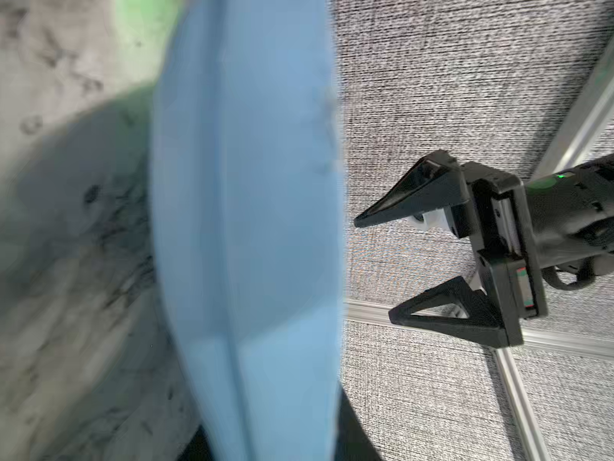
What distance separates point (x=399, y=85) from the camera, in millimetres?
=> Close to 394 millimetres.
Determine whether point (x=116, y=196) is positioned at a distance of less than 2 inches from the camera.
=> no
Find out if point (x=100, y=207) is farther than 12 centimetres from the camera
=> no
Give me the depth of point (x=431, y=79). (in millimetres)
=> Point (x=431, y=79) sits about 385 millimetres away.
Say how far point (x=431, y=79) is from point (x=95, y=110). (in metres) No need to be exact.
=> I'd say 0.43 metres.
